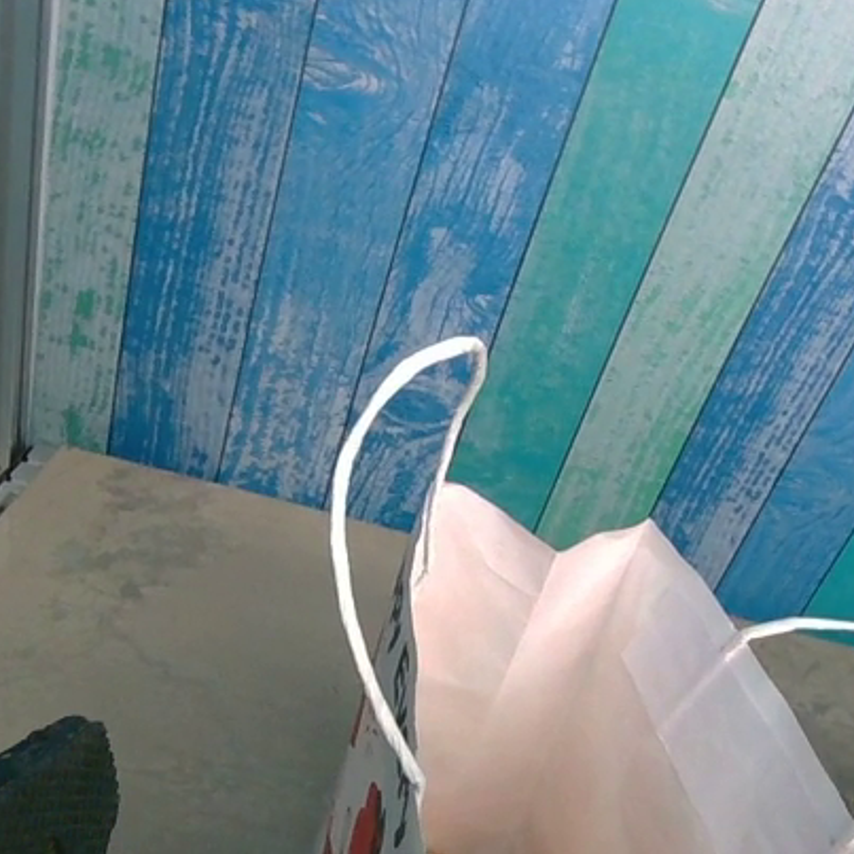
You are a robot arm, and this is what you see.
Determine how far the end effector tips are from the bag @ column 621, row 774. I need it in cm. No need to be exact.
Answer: It's 26 cm.
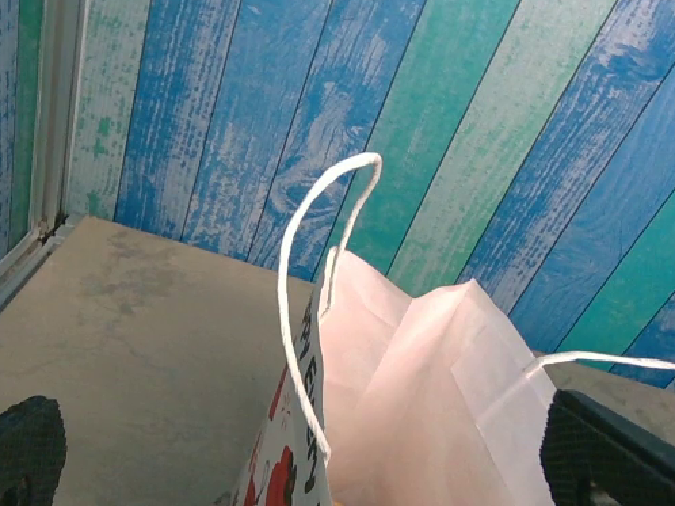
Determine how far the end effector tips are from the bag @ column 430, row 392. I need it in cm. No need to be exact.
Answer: It's 27 cm.
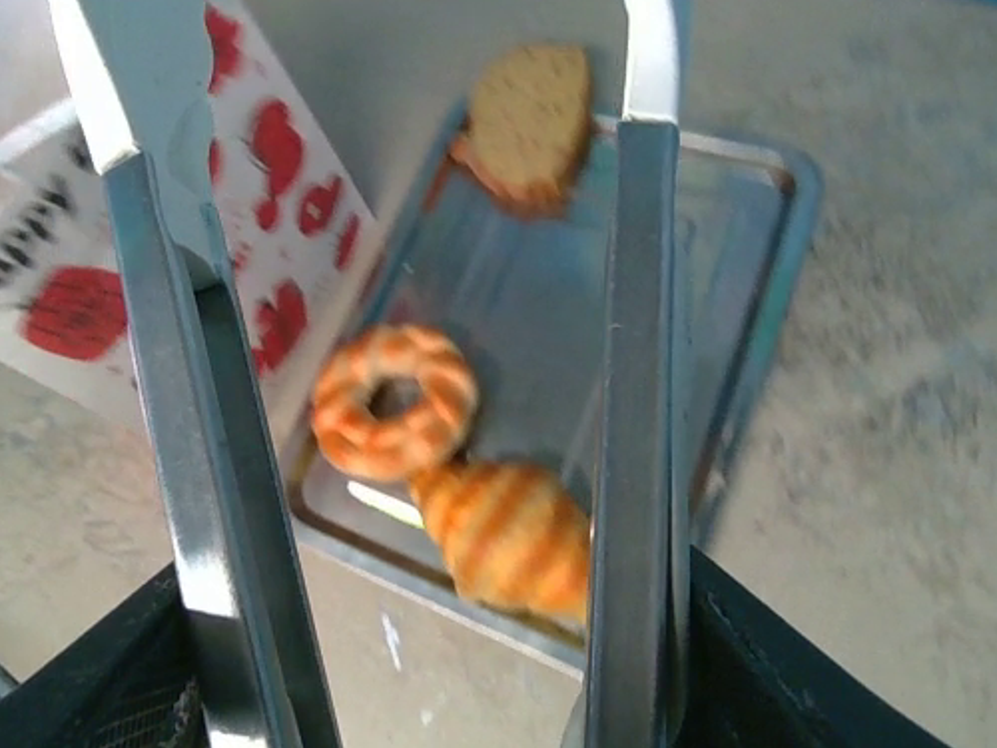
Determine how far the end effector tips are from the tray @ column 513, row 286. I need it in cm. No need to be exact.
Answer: It's 43 cm.
